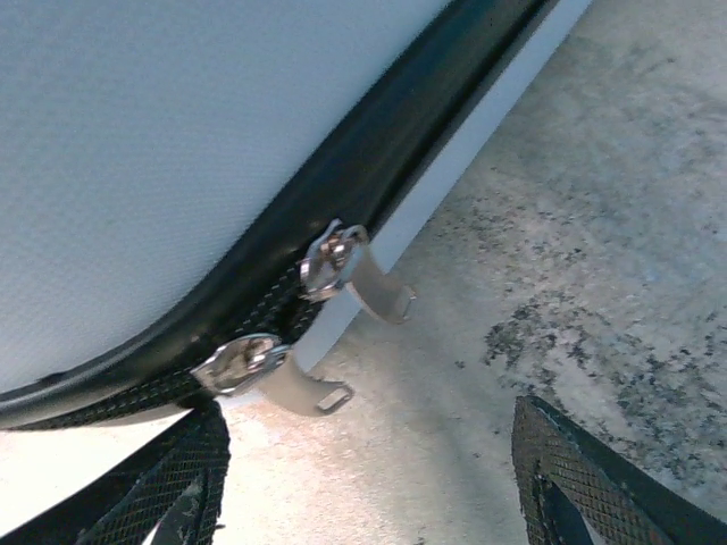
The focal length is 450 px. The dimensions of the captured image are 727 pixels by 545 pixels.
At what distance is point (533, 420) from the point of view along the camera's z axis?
83 mm

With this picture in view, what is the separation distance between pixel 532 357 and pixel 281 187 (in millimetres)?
137

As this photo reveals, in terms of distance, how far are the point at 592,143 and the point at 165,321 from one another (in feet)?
0.71

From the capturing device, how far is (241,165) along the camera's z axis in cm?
7.3

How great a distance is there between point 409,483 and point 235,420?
0.229 feet

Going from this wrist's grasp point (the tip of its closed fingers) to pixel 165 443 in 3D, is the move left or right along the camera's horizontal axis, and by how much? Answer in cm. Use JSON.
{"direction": "left", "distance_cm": 3.4}

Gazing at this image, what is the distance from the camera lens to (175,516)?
0.08 m

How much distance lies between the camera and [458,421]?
0.17 m

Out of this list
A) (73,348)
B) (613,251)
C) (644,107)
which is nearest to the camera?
(73,348)

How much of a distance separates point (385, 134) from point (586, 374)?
13.8 cm

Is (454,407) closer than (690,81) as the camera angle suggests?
Yes

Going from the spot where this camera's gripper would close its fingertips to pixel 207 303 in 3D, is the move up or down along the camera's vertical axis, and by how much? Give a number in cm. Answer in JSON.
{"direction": "up", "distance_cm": 2.7}

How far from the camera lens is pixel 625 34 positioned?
24.4 cm

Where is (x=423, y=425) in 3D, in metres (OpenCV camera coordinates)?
(0.023, 0.059, 0.170)

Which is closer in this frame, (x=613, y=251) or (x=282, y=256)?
(x=282, y=256)

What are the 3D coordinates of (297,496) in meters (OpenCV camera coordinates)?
(-0.024, 0.083, 0.161)

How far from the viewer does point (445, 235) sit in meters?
0.20

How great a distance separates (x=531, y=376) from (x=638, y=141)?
133 mm

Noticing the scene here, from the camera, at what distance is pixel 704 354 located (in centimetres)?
17.8

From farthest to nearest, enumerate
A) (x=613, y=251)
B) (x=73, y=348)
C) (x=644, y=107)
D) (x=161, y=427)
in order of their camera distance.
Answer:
1. (x=644, y=107)
2. (x=613, y=251)
3. (x=161, y=427)
4. (x=73, y=348)

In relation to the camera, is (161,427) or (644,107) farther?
(644,107)

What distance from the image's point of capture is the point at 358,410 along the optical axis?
0.17 meters

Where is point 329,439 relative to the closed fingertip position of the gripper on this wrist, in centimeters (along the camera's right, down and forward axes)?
(-1.4, 3.2, 7.3)

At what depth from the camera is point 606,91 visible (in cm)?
22.9

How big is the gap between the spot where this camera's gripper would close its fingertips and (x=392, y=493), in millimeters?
82

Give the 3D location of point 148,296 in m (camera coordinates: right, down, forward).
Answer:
(-0.035, 0.004, 0.072)
